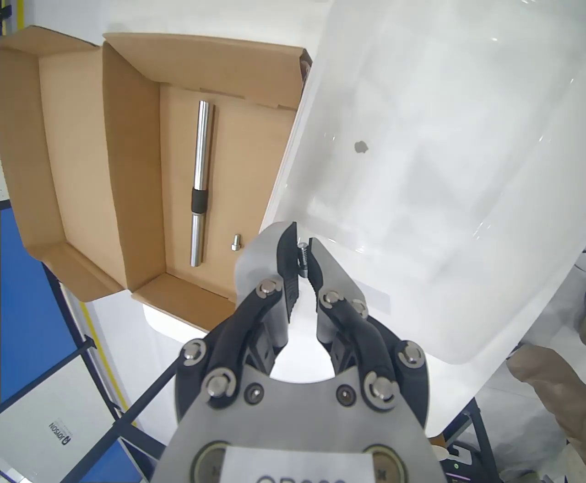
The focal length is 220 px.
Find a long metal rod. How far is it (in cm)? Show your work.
Location: (199, 182)
Edges: (195, 267), (206, 101)
Size in pixels = √((206 − 195)² + (267 − 101)²) = 166 px
True size ≈ 21.8 cm
Depth = focal length × true size ÷ size in pixels = 220 × 21.8 ÷ 166 = 28.9 cm
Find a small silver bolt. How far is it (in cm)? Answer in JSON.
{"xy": [304, 262], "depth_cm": 12.7}
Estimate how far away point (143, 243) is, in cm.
32.4
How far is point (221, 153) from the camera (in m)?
0.265
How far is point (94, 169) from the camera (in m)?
0.263
